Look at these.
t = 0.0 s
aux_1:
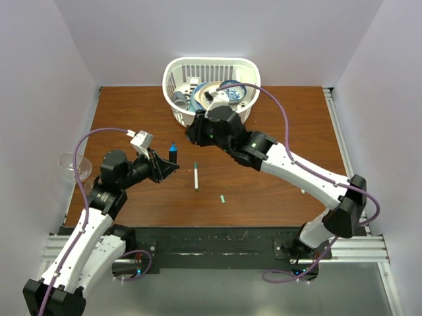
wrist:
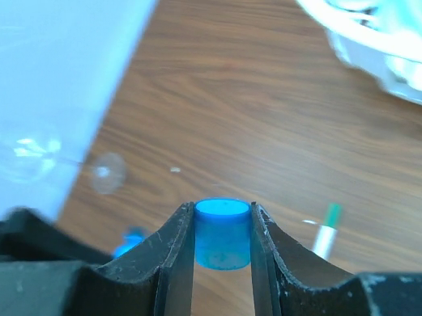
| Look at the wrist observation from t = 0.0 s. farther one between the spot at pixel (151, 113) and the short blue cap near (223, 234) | the spot at pixel (151, 113) |
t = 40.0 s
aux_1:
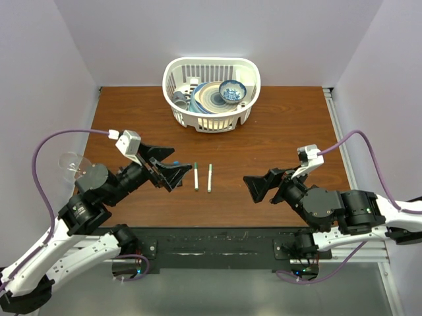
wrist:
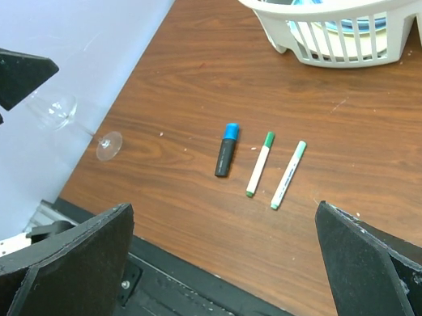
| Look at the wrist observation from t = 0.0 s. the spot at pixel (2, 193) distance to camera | 585 mm |
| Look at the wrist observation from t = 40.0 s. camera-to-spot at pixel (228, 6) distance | 813 mm |
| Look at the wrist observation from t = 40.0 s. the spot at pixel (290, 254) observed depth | 456 mm |
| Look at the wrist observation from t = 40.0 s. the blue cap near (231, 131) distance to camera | 594 mm |
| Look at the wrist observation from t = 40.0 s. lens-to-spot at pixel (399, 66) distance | 513 mm |
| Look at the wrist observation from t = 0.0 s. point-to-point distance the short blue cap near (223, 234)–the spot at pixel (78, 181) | 569 mm |
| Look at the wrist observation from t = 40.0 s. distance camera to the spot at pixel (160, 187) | 641 mm |
